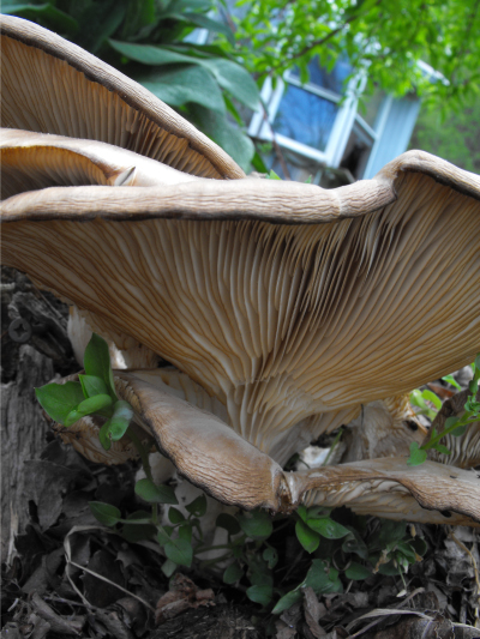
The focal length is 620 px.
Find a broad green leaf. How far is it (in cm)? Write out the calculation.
Location: (185, 86)
Endpoints: (138, 77), (221, 95)
Size in pixels = √((221 - 138)² + (95 - 77)²) = 85 px
True size ≈ 6.2 cm
Depth = focal length · true size / size in pixels = 620 · 6.2 / 85 = 45.2 cm
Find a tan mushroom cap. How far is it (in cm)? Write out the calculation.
Location: (292, 489)
Endpoints: (119, 392), (479, 518)
Size in pixels = √((479 - 119)² + (518 - 392)²) = 381 px
True size ≈ 12.9 cm
Depth = focal length · true size / size in pixels = 620 · 12.9 / 381 = 21.0 cm
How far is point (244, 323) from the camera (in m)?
0.211
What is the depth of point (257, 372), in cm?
23.3
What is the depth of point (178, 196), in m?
0.163
